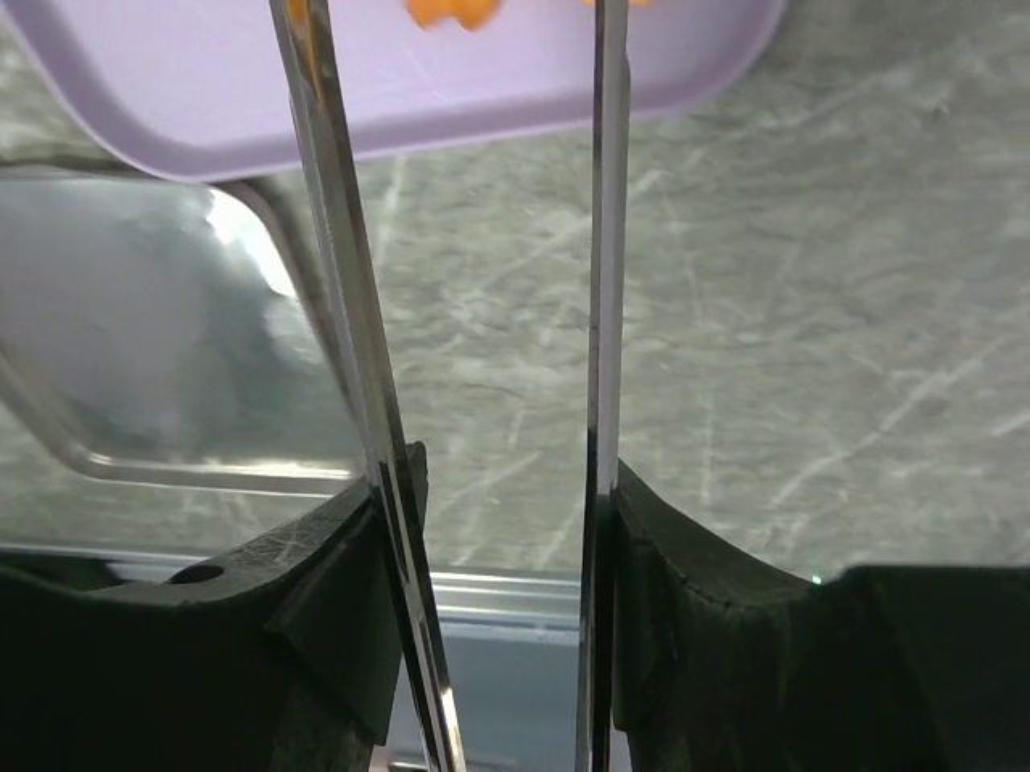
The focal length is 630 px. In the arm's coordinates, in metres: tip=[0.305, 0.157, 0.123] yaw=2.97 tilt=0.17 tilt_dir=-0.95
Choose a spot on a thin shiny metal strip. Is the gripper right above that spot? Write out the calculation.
Thin shiny metal strip: pixel (316, 92)
Where the gripper would land: (552, 226)
Offset right in the picture: about -0.020 m
Offset up in the picture: about 0.087 m
Picture right, in the arm's axes = (cos(yaw), sin(yaw)) = (cos(2.97), sin(2.97)) = (-0.985, 0.171)
Picture up, in the arm's axes = (-sin(yaw), cos(yaw)) = (-0.171, -0.985)
Move = offset right * picture right + offset up * picture up = -0.020 * (-0.985, 0.171) + 0.087 * (-0.171, -0.985) = (0.005, -0.089) m
Goal = tip + move = (0.305, 0.157) + (0.005, -0.089) = (0.310, 0.068) m
Length of the move = sqrt(0.005^2 + (-0.089)^2) = 0.089 m
Lined up (within 0.02 m)? 0.089 >= 0.02, so no
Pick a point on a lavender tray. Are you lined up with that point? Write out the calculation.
Lavender tray: pixel (173, 81)
Where the gripper would land: (552, 226)
Offset right in the picture: about -0.124 m
Offset up in the picture: about 0.049 m
Picture right, in the arm's axes = (cos(yaw), sin(yaw)) = (cos(2.97), sin(2.97)) = (-0.985, 0.171)
Picture up, in the arm's axes = (-sin(yaw), cos(yaw)) = (-0.171, -0.985)
Move = offset right * picture right + offset up * picture up = -0.124 * (-0.985, 0.171) + 0.049 * (-0.171, -0.985) = (0.114, -0.069) m
Goal = tip + move = (0.305, 0.157) + (0.114, -0.069) = (0.419, 0.088) m
Length of the move = sqrt(0.114^2 + (-0.069)^2) = 0.133 m
Lined up (within 0.02 m)? 0.133 >= 0.02, so no
